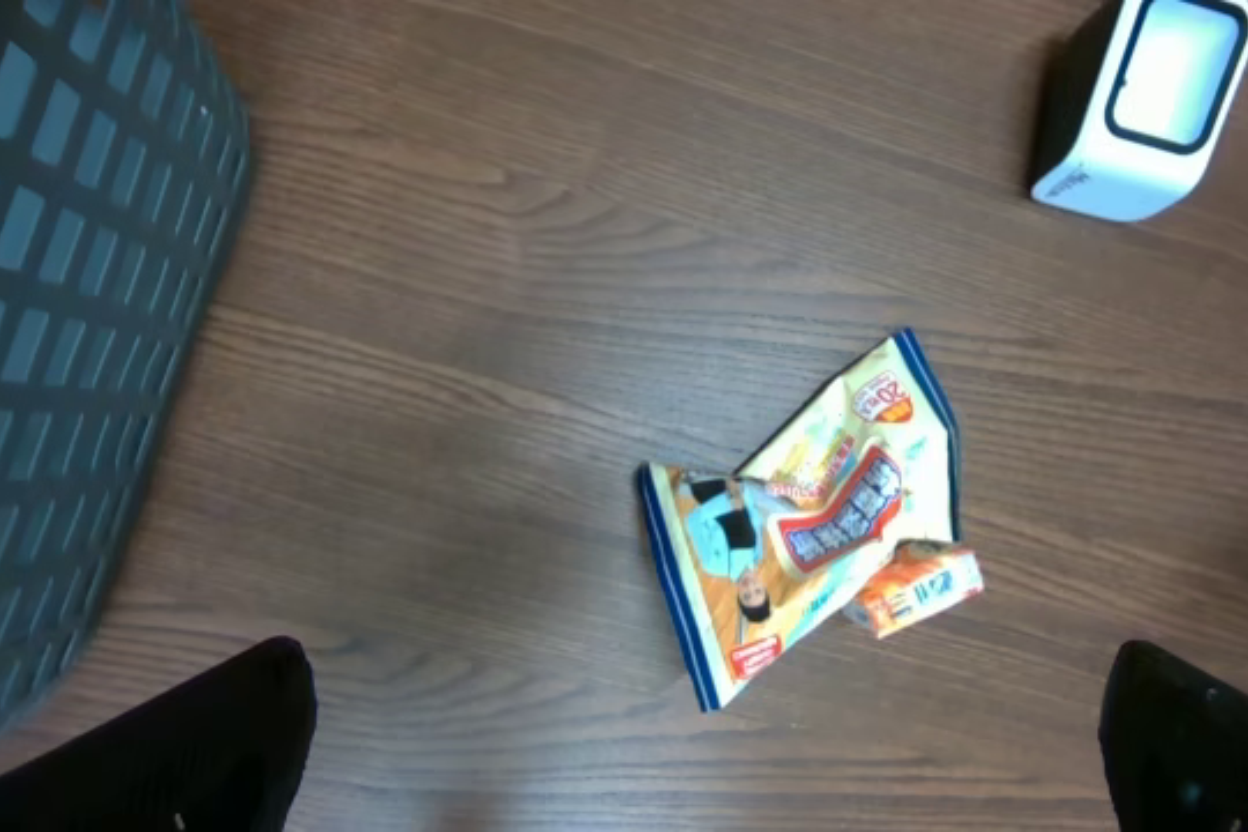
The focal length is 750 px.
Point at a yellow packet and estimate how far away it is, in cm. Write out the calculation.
Position in the image: (773, 539)
Endpoints: (666, 595), (958, 441)
Span in pixels = √((958 − 666)² + (595 − 441)²) = 330 px
Real span ≈ 19.8 cm
Depth = focal length × real span ÷ span in pixels = 750 × 19.8 ÷ 330 = 45.0 cm
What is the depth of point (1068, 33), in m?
0.516
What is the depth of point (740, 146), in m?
0.474
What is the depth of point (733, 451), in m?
0.465
